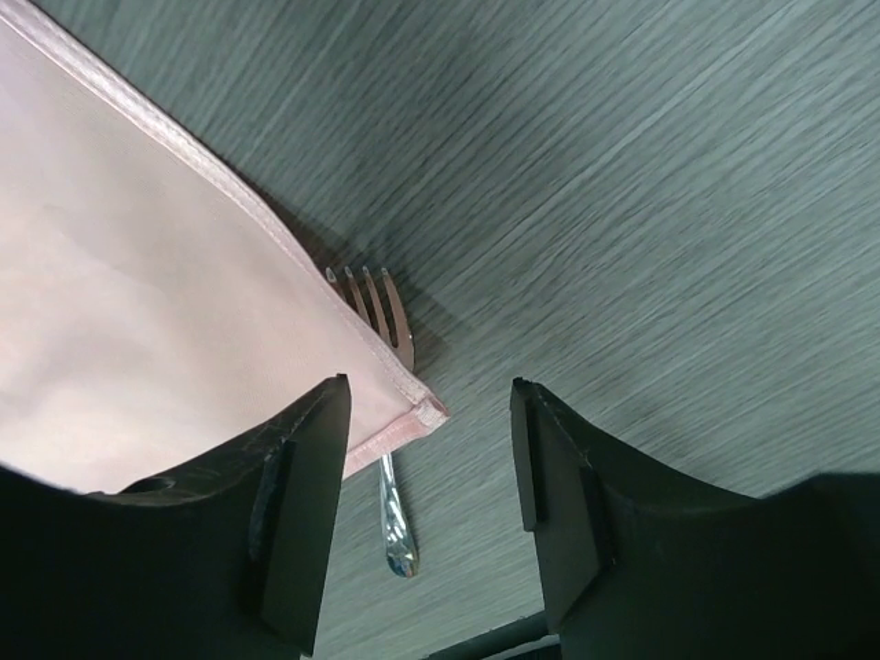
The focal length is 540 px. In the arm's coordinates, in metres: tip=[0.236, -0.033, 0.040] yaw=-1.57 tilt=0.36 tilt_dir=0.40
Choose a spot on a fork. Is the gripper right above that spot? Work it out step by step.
Fork: pixel (402, 553)
Where the gripper would land: (447, 335)
Error right in the image ≈ -0.019 m
Error up in the image ≈ -0.116 m
Image right, in the arm's axes = (cos(yaw), sin(yaw)) = (cos(-1.57), sin(-1.57)) = (0.001, -1.000)
Image up, in the arm's axes = (-sin(yaw), cos(yaw)) = (1.000, 0.001)
Move = error right · image right + error up · image up = -0.019 · (0.001, -1.000) + (-0.116) · (1.000, 0.001) = (-0.116, 0.019) m
Goal = tip + move = (0.236, -0.033) + (-0.116, 0.019) = (0.120, -0.014) m
Length of the move = √((-0.116)² + 0.019²) = 0.118 m
Lined up (within 0.02 m)? 0.118 ≥ 0.02, so no
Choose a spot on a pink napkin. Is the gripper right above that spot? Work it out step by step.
Pink napkin: pixel (169, 316)
Where the gripper would land: (447, 335)
Error right in the image ≈ -0.097 m
Error up in the image ≈ 0.000 m
Image right, in the arm's axes = (cos(yaw), sin(yaw)) = (cos(-1.57), sin(-1.57)) = (0.001, -1.000)
Image up, in the arm's axes = (-sin(yaw), cos(yaw)) = (1.000, 0.001)
Move = error right · image right + error up · image up = -0.097 · (0.001, -1.000) + 0.000 · (1.000, 0.001) = (0.000, 0.097) m
Goal = tip + move = (0.236, -0.033) + (0.000, 0.097) = (0.236, 0.064) m
Length of the move = √(0.000² + 0.097²) = 0.097 m
Lined up (within 0.02 m)? 0.097 ≥ 0.02, so no
